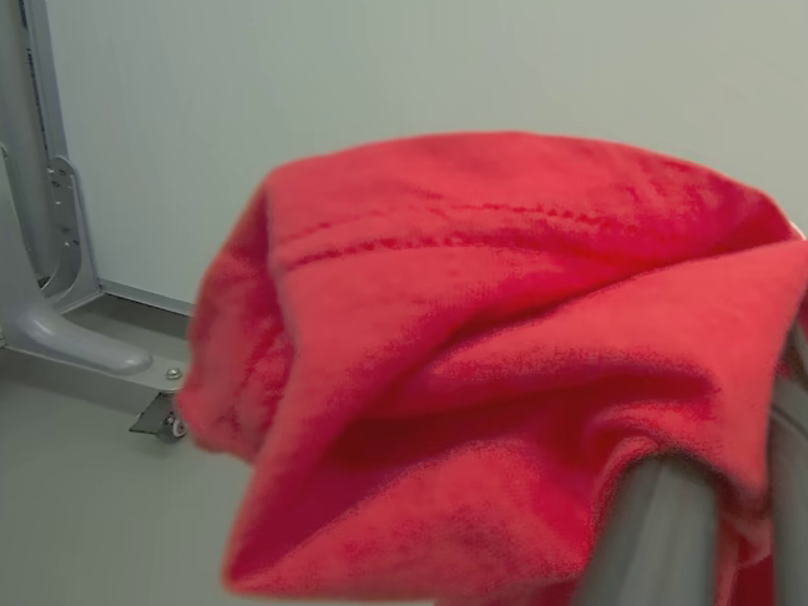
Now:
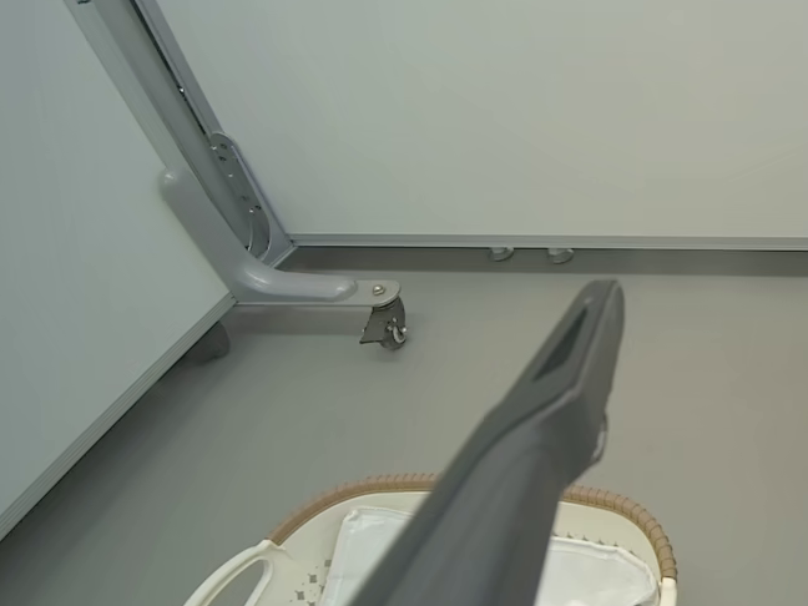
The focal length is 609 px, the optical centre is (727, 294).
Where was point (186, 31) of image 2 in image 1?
[66, 54]
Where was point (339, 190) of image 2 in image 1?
[176, 251]
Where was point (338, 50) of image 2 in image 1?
[225, 122]
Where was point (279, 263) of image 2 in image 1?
[74, 309]
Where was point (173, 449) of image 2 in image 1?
out of view
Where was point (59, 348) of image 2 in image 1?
out of view
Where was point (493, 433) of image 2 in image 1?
on the gripper
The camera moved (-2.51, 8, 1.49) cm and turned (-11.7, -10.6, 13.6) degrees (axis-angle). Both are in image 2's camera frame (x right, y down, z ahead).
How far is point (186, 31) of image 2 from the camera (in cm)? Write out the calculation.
In image 1: (66, 54)
Lens distortion: too large to triangulate
Depth by eye ~ 71.8 cm
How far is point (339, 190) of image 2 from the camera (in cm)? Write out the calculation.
In image 1: (176, 251)
Lens distortion: too large to triangulate
Depth by eye ~ 84.3 cm
